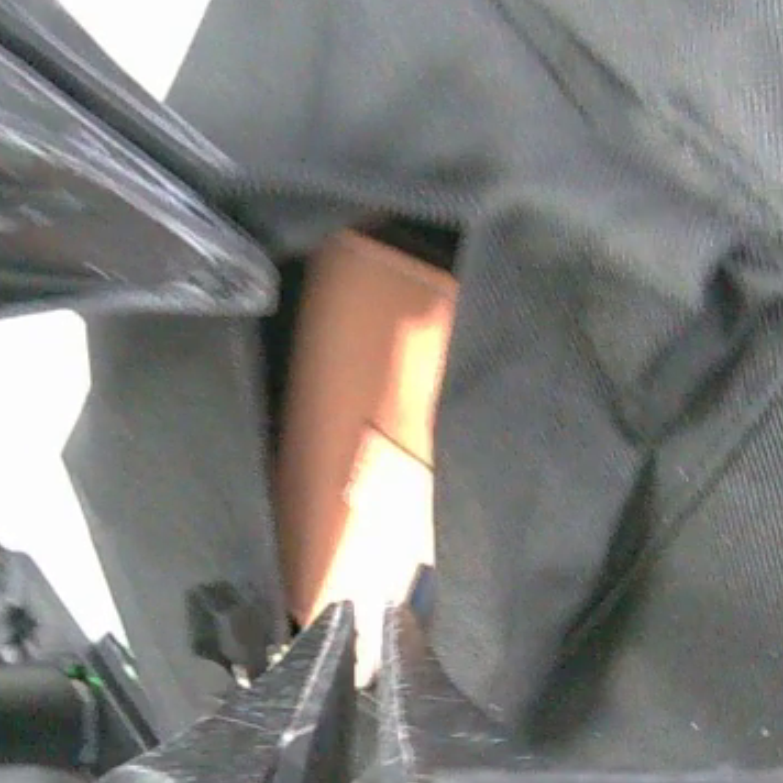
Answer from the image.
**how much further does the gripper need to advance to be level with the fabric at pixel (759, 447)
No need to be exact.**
about 4 cm

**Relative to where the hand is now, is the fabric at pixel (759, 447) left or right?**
right

